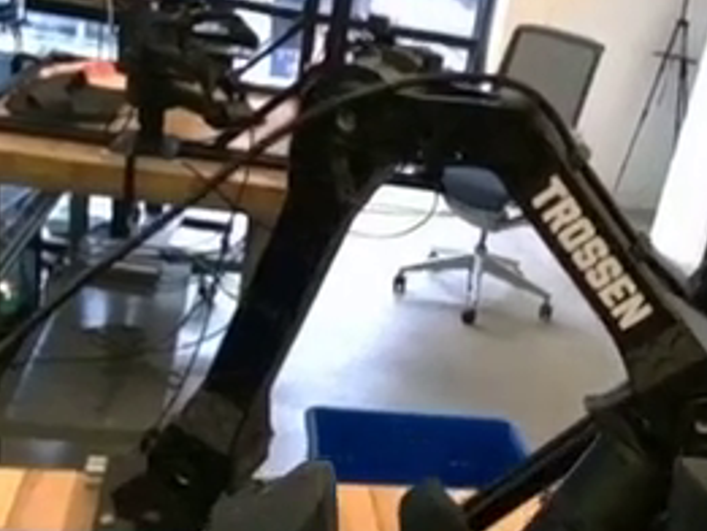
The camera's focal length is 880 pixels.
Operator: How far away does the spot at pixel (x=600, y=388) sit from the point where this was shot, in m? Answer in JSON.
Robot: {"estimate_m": 3.128}
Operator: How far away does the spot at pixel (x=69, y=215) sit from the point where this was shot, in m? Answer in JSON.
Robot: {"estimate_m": 2.844}
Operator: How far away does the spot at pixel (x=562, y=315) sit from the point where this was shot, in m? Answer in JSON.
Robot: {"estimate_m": 3.749}
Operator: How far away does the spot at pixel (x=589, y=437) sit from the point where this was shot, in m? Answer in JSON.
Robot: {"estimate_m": 0.594}
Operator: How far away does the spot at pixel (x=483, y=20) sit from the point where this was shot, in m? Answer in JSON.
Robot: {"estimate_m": 4.809}
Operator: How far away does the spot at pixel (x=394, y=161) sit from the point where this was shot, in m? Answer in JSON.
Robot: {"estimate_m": 0.497}
